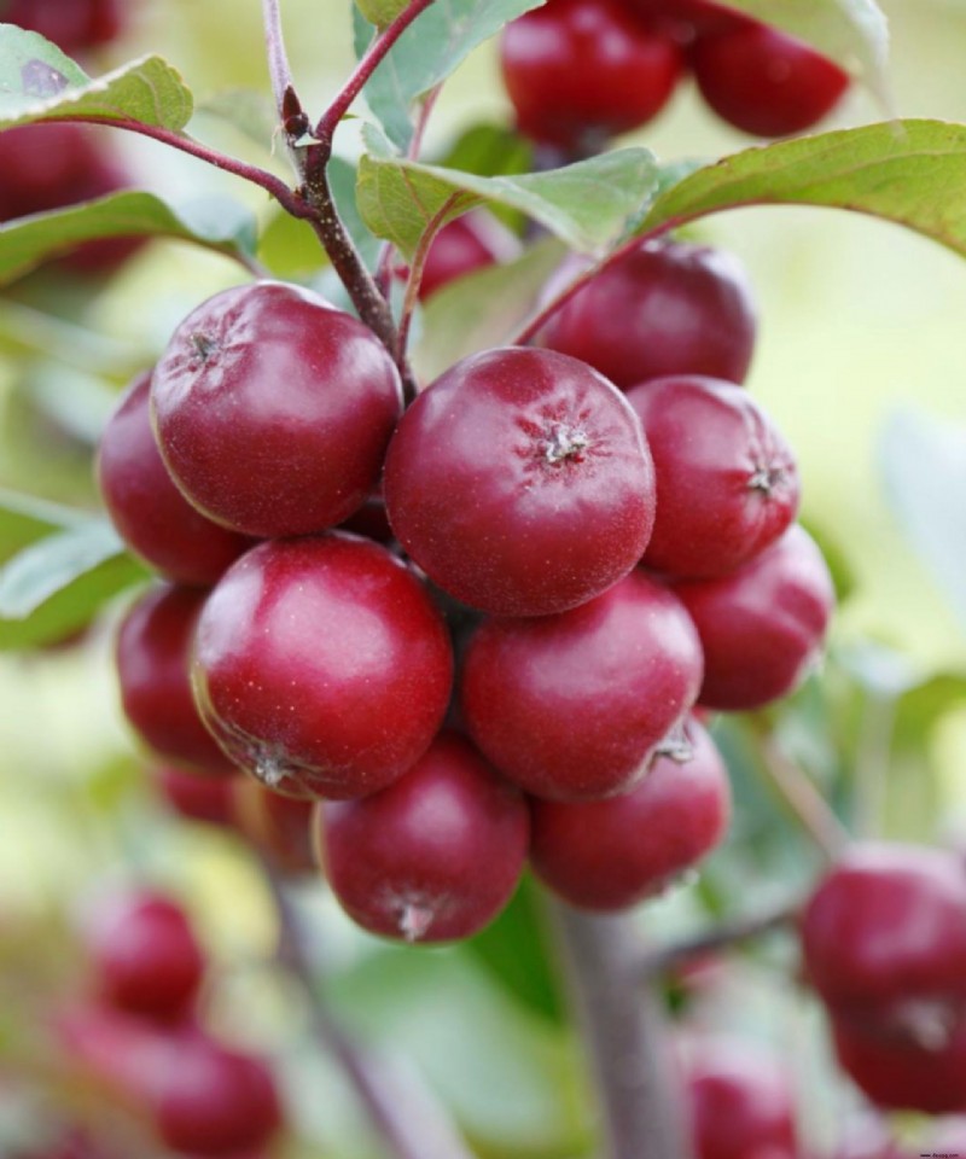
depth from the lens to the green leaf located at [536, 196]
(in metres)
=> Estimated at 0.249m.
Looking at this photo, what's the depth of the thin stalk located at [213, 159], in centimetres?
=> Its depth is about 27.3cm.
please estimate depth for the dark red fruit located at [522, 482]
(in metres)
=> Estimated at 0.275m.
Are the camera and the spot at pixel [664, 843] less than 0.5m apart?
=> yes
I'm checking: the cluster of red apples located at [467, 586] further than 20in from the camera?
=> no
